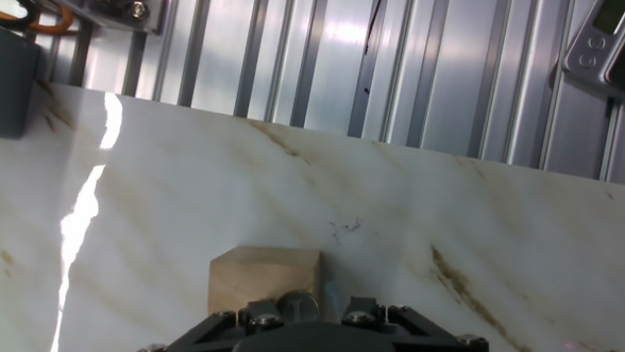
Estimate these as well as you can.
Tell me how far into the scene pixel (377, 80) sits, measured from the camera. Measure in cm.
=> About 32 cm from the camera.
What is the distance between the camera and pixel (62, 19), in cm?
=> Approximately 34 cm.
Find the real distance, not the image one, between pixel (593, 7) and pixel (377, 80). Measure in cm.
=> 14 cm or so.
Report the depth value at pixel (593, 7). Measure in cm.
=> Pixel (593, 7) sits about 30 cm away.
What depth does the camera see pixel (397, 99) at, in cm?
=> Close to 32 cm.
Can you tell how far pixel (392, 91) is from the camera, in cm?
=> Roughly 32 cm.
